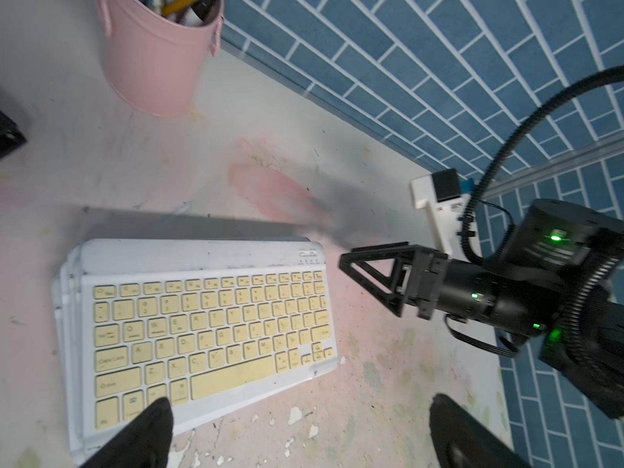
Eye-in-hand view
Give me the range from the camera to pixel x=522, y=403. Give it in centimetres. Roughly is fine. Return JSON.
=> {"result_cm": 67}
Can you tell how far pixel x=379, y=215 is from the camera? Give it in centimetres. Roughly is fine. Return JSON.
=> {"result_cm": 50}
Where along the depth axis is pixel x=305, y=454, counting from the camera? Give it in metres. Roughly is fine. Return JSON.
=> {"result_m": 0.31}
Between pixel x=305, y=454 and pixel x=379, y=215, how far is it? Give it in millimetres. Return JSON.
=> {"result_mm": 371}
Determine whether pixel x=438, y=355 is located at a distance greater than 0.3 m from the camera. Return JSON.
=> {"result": true}
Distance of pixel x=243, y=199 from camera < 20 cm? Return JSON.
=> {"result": false}
